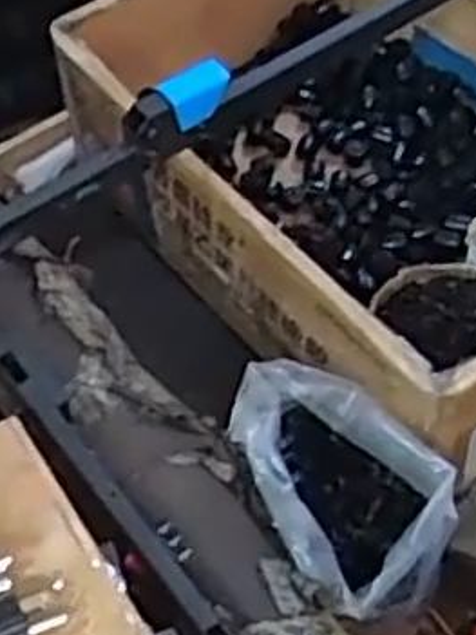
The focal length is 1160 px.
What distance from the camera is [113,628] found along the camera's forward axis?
0.615m

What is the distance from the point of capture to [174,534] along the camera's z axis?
0.703 m

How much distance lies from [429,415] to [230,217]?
0.221 m

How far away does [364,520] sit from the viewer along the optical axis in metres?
0.850

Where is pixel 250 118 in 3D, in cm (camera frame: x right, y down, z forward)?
(1.3, -20.0, 116.1)

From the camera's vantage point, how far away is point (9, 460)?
677 millimetres

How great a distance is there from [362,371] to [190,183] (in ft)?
0.682

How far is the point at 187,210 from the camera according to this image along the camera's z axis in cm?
96.2

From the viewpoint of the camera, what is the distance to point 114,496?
27.78 inches

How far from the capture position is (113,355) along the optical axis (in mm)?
817

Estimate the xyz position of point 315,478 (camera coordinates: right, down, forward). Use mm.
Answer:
(58, 120, 860)

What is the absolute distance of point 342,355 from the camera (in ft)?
2.799

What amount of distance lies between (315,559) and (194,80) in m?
0.361

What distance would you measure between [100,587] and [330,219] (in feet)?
1.829

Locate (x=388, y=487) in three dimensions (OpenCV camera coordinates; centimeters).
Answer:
(11.1, 12.6, 85.6)

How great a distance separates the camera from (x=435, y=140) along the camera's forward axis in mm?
1117

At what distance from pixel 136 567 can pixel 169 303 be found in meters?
0.430
